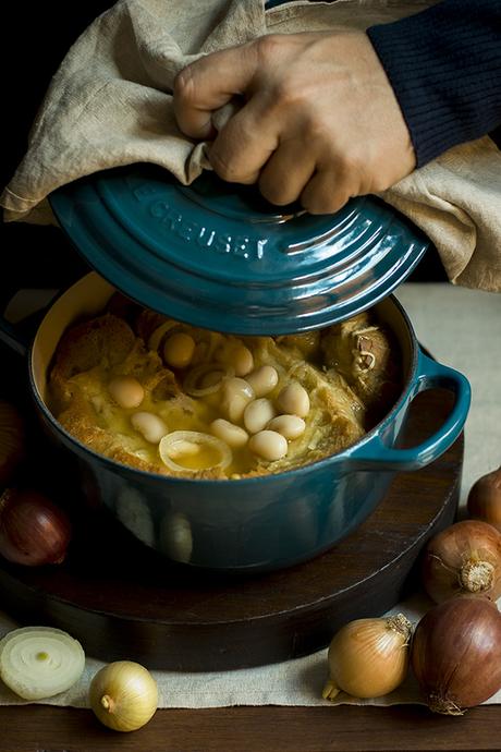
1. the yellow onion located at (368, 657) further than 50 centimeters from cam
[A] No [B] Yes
B
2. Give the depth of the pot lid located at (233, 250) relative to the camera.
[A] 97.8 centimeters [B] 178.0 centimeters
A
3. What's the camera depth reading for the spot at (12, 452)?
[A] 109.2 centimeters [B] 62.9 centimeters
A
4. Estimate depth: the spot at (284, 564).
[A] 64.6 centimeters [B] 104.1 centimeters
B
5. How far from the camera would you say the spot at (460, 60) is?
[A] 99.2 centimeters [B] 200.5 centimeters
A
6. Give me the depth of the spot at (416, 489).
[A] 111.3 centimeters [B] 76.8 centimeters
A
